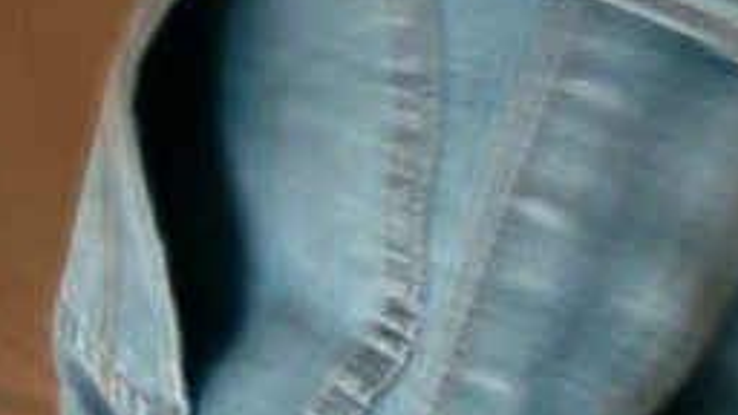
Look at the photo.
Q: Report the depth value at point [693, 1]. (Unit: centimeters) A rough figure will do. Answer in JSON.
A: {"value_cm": 16}
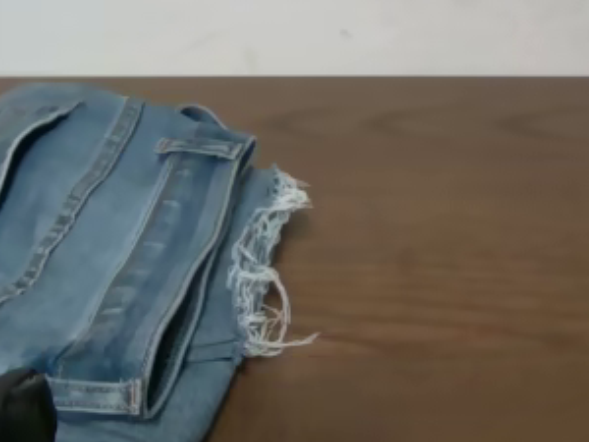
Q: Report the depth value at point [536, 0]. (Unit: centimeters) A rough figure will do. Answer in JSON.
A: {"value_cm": 55}
